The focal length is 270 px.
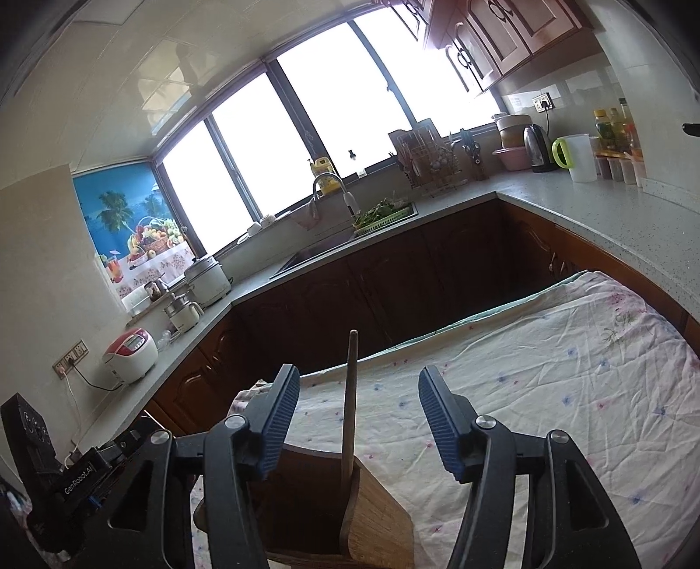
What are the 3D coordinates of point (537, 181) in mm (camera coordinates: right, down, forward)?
(700, -457, 792)

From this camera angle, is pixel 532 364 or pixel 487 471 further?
pixel 532 364

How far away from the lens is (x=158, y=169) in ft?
5.674

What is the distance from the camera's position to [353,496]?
13.0cm

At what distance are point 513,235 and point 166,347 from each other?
1757 millimetres

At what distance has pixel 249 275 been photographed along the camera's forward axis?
6.059 feet

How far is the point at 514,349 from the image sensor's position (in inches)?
12.85

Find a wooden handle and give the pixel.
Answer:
(350, 402)

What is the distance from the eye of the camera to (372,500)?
0.143m

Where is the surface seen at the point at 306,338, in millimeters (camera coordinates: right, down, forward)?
(-259, 205, 1409)

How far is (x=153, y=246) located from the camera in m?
1.614

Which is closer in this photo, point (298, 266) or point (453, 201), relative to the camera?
point (453, 201)

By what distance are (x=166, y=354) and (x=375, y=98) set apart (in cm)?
194.2

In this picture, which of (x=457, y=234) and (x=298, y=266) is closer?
(x=457, y=234)

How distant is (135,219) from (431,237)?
6.772 feet

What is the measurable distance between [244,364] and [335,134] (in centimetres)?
153.6

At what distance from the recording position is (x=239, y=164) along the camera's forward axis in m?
1.741

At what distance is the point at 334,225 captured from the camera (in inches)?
64.01
